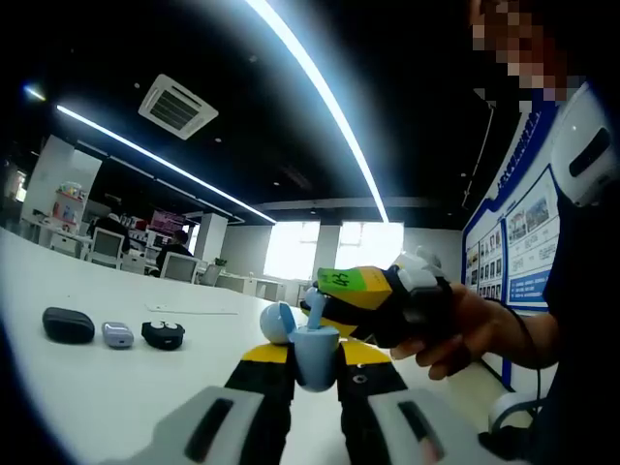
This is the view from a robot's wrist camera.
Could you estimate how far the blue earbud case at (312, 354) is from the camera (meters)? 0.10 meters
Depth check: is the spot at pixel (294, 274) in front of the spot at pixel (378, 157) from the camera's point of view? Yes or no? no
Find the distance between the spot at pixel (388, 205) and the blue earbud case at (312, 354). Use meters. 4.33 meters
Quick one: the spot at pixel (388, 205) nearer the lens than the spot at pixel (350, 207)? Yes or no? yes
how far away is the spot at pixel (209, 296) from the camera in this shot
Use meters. 0.74 meters
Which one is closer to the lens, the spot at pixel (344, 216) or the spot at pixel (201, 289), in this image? the spot at pixel (201, 289)
